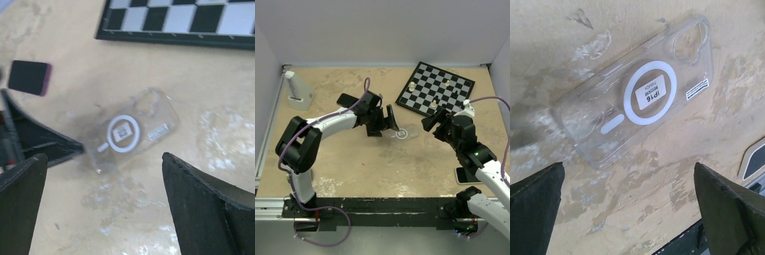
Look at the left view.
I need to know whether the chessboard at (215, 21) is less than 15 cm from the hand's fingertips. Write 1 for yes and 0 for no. 0
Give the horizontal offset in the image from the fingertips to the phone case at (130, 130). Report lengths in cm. That's 4 cm right.
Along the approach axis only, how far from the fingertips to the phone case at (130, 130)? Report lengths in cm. 16 cm or so.
